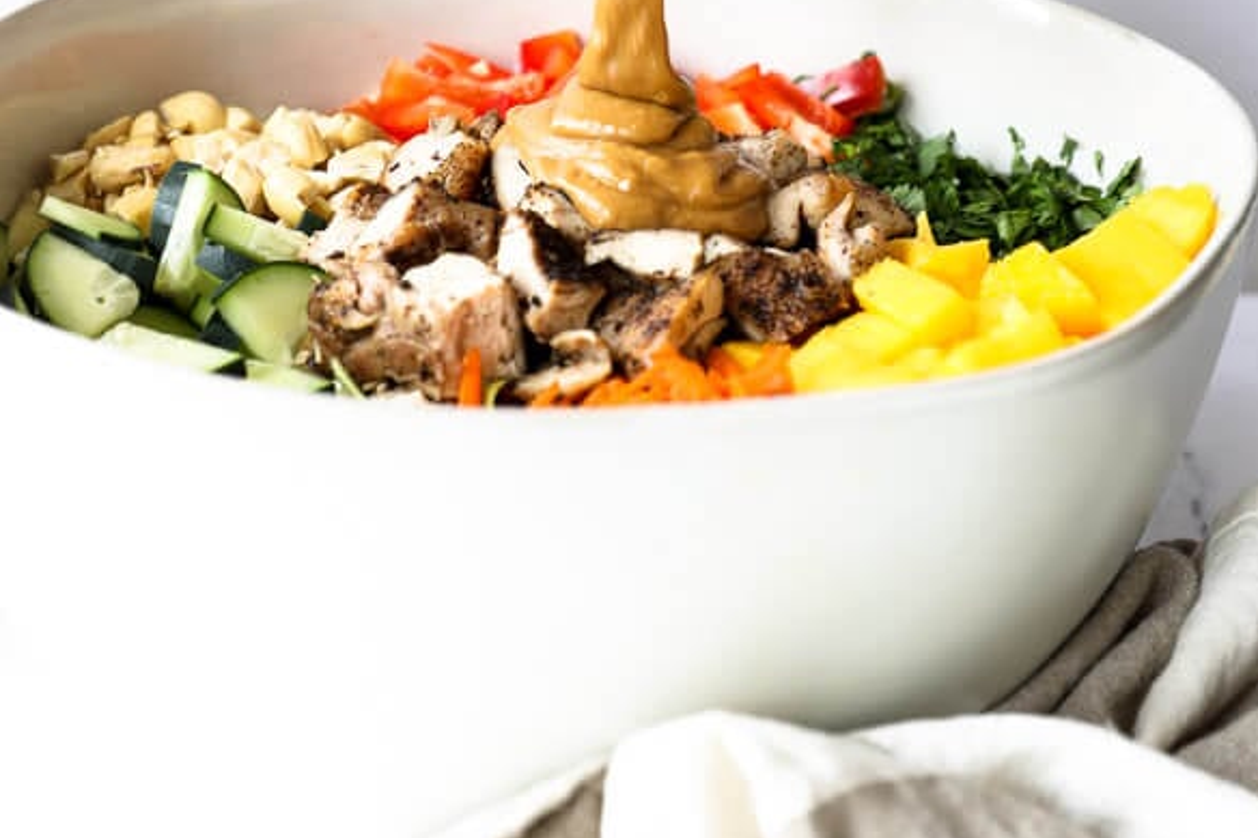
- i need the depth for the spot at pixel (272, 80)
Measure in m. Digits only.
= 0.783
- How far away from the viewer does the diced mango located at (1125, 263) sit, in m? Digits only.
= 0.655
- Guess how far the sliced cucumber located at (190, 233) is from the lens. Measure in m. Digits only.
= 0.686
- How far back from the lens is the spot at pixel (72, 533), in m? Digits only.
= 0.584
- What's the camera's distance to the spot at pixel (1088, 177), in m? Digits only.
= 0.735
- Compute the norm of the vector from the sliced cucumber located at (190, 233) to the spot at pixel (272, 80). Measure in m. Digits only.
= 0.102
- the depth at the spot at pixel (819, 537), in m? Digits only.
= 0.563
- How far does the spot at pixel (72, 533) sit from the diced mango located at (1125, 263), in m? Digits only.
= 0.210
